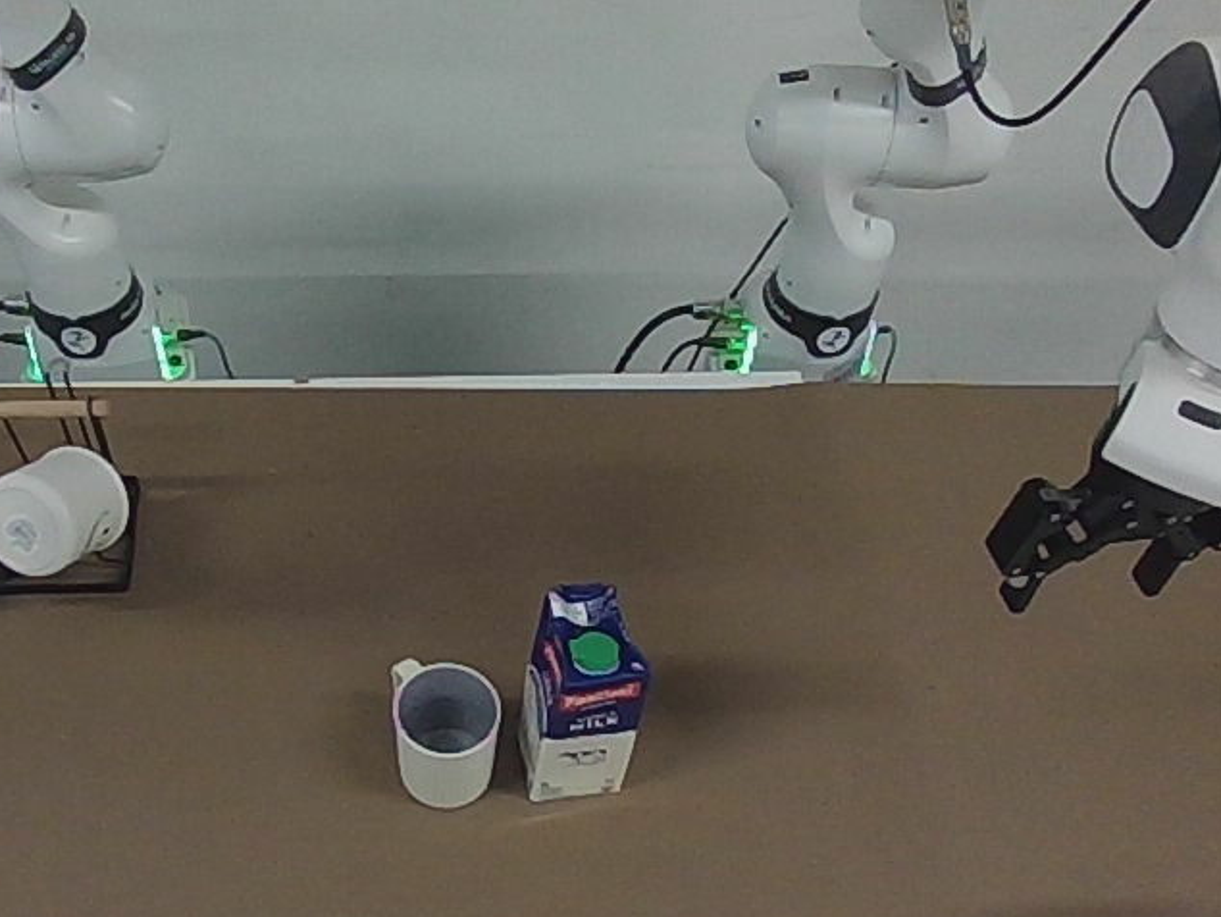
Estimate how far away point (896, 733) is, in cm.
101.2
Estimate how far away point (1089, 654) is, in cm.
106.0
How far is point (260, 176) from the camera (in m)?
1.738
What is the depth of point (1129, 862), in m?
0.948
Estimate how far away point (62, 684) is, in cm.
102.4
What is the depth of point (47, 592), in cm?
107.7
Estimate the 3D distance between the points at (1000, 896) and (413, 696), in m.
0.485
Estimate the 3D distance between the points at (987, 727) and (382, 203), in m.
1.189
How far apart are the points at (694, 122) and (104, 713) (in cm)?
122.4
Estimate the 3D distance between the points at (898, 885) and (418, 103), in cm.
124.2
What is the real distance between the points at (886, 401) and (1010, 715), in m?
0.383
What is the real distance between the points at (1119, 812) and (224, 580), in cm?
79.5
